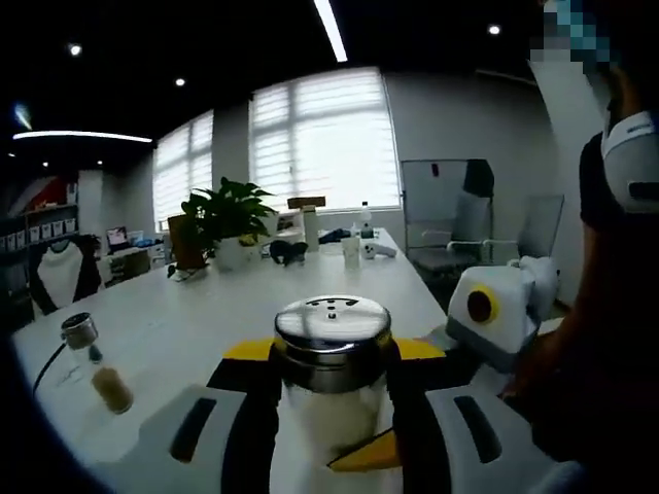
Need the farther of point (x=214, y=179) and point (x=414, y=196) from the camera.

Point (x=214, y=179)

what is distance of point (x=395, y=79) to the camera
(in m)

About 1.86 m

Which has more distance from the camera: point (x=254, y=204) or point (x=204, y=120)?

Point (x=204, y=120)

